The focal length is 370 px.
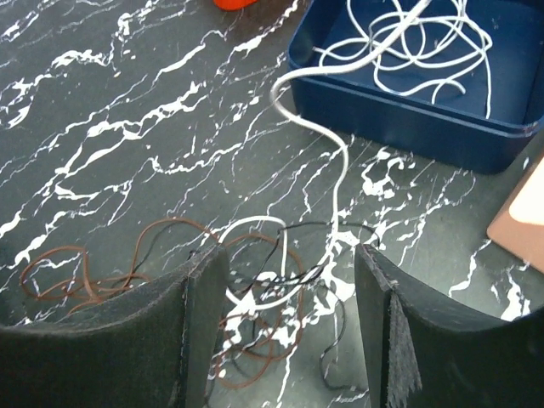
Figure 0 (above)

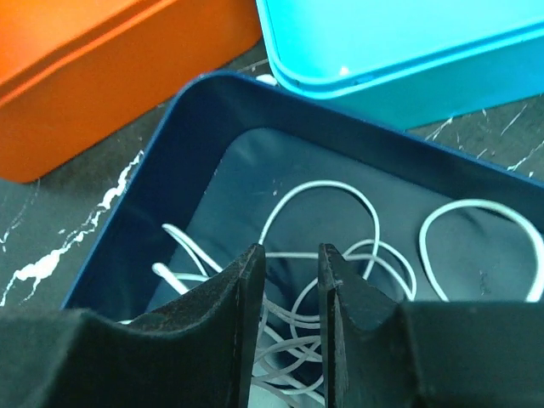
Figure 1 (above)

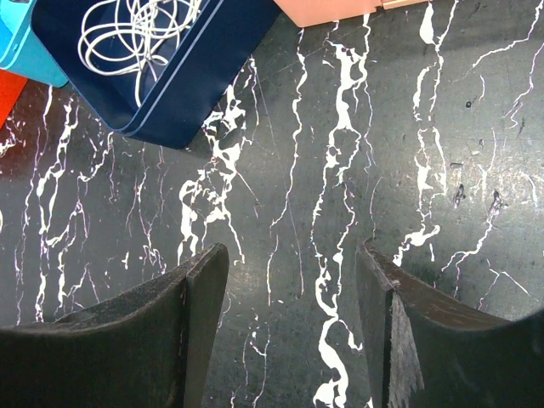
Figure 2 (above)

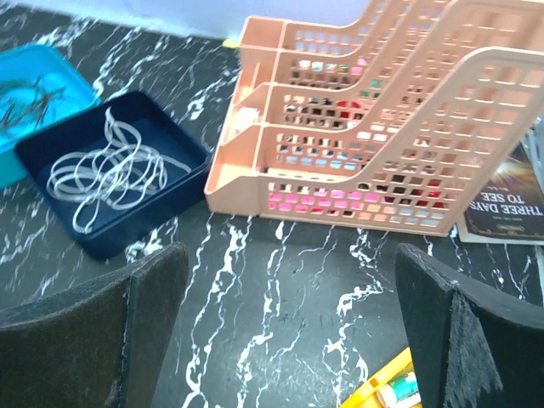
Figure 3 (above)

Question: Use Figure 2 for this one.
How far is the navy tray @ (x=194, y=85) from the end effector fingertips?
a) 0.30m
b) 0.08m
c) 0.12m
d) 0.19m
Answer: d

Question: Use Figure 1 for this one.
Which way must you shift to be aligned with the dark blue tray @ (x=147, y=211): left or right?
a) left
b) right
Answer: a

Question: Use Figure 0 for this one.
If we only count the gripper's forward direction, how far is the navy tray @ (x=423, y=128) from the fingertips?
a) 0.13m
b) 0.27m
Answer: a

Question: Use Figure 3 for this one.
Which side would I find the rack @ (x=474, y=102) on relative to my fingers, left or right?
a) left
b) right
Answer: b

